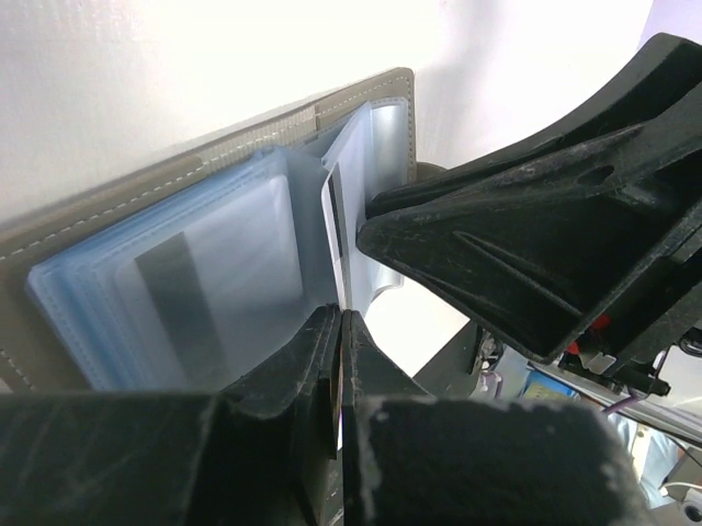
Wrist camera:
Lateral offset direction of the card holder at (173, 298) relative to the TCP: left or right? Left
